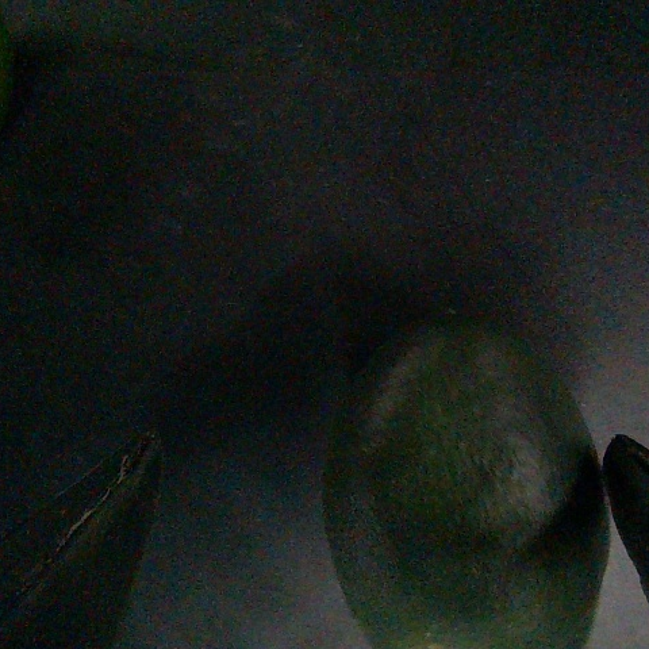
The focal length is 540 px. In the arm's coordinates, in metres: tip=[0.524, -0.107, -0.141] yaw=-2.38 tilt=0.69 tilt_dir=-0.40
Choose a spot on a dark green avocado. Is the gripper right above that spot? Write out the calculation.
Dark green avocado: at (467, 488)
Spot straight below the gripper: (381, 451)
Offset right in the image ≈ 0.016 m
Offset up in the image ≈ -0.003 m
Image right, in the arm's axes = (cos(yaw), sin(yaw)) = (cos(-2.38), sin(-2.38)) = (-0.724, -0.690)
Image up, in the arm's axes = (-sin(yaw), cos(yaw)) = (0.690, -0.724)
Move = offset right · image right + offset up · image up = 0.016 · (-0.724, -0.690) + (-0.003) · (0.690, -0.724) = (-0.014, -0.009) m
New position = tip + move = (0.524, -0.107) + (-0.014, -0.009) = (0.510, -0.116) m
Distance to move = √((-0.014)² + (-0.009)²) = 0.017 m
Lined up (within 0.02 m)? 0.017 < 0.02, so yes
